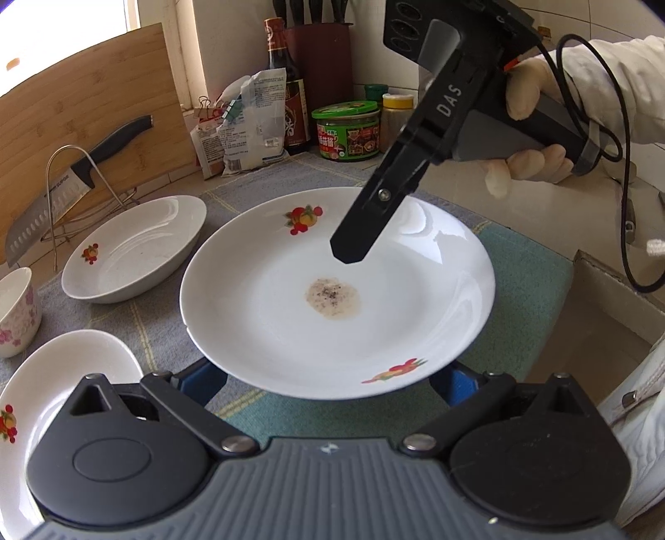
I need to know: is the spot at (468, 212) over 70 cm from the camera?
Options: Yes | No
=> No
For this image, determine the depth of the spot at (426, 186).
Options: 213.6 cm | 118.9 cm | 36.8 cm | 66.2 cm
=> 36.8 cm
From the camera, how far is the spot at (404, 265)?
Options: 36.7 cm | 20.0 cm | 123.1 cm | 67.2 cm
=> 20.0 cm
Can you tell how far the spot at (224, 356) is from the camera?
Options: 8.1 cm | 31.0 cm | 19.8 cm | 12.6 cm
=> 12.6 cm
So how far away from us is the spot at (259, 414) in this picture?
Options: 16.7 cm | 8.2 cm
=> 16.7 cm
